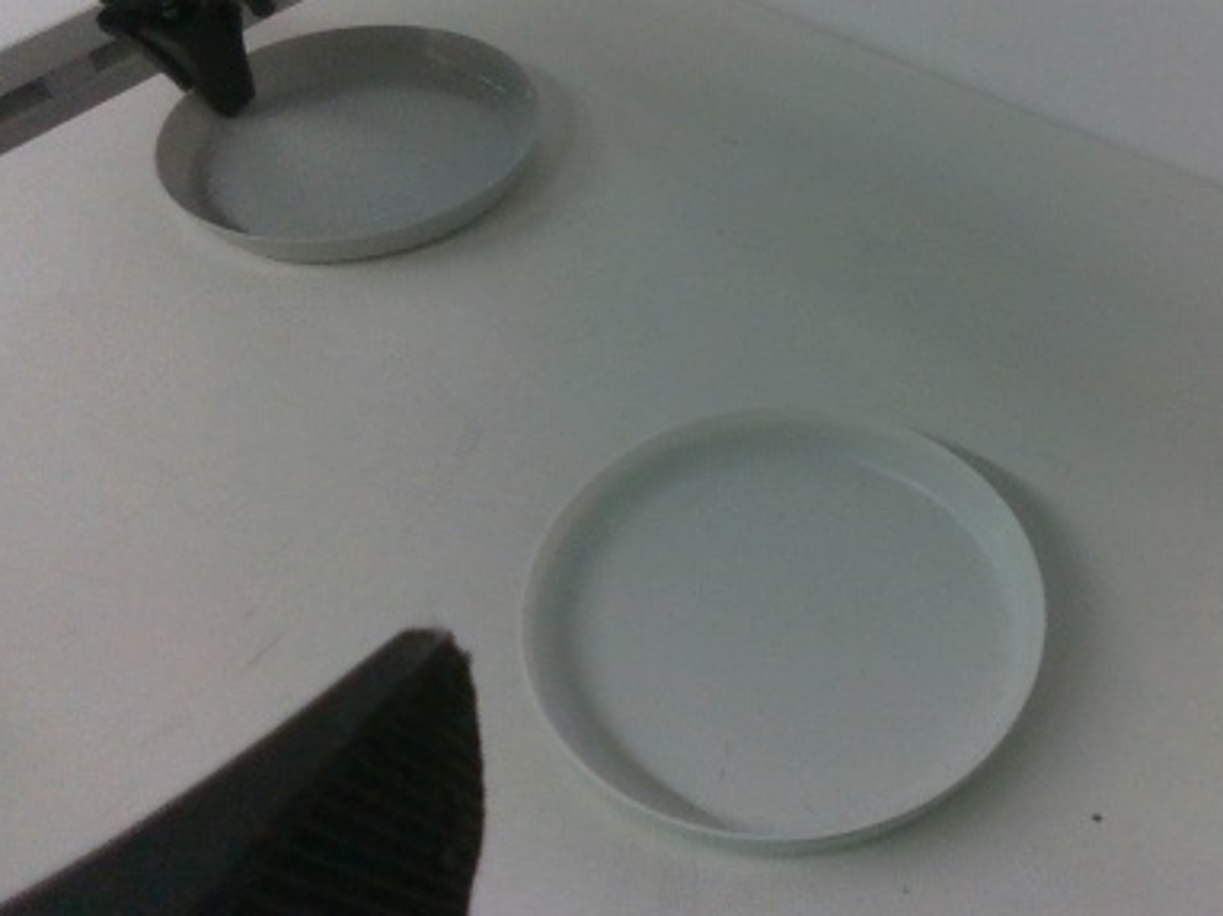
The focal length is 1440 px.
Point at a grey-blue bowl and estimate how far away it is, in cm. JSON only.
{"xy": [356, 145], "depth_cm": 74.3}
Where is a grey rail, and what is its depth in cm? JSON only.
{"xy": [11, 103], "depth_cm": 83.6}
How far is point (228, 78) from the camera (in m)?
0.726
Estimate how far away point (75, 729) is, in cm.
49.4
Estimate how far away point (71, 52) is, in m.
0.852
